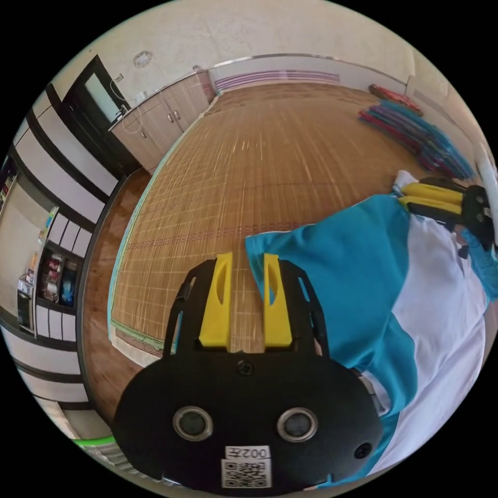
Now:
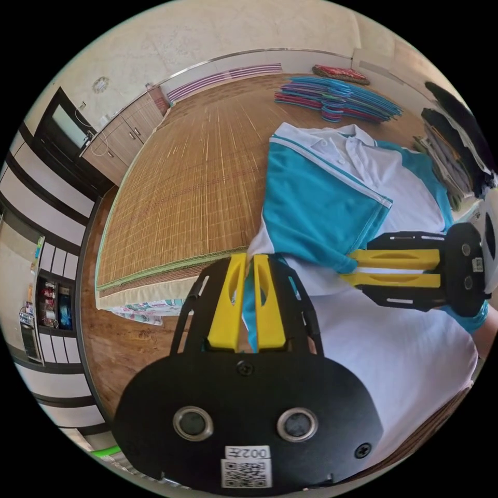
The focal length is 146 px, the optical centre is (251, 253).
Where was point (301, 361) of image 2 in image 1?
on the gripper
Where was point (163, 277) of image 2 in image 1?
hidden
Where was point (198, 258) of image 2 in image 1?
hidden
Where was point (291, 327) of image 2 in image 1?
on the gripper
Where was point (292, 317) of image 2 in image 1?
on the gripper
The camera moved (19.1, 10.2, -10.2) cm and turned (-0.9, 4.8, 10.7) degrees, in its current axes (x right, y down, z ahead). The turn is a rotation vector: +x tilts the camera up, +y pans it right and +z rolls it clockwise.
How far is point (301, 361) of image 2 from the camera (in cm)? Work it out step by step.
Match in image 1: it moves with the camera, so can't triangulate
Depth by eye ≈ 4.7 cm
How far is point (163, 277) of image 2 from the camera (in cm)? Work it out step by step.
Match in image 1: hidden, so can't triangulate
Depth by eye ≈ 24.9 cm
